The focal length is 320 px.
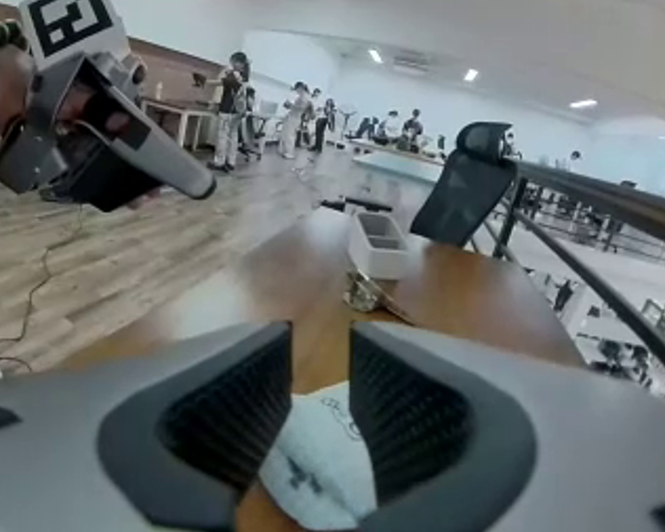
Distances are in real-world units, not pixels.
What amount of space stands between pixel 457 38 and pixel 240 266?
13.717 feet

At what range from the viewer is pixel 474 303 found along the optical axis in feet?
2.008

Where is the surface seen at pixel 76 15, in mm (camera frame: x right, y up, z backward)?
(-170, 148, -124)

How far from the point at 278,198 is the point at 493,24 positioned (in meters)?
3.465

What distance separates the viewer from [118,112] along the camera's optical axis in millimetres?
167

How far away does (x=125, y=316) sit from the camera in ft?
4.297

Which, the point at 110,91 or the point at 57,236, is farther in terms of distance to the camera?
the point at 57,236

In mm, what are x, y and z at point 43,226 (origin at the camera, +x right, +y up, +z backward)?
(-1819, 117, -1586)

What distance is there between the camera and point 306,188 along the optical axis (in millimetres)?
3968

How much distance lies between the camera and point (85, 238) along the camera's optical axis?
5.441ft

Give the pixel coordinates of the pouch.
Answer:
[316,463]

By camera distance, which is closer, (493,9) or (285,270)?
(285,270)

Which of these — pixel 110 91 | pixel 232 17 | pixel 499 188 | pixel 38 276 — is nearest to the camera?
pixel 110 91

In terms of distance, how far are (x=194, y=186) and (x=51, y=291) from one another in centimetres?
159.8

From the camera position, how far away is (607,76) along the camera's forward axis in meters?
2.772

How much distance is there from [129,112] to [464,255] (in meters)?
0.838

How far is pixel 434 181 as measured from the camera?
1.976m

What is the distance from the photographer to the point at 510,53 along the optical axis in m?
3.037
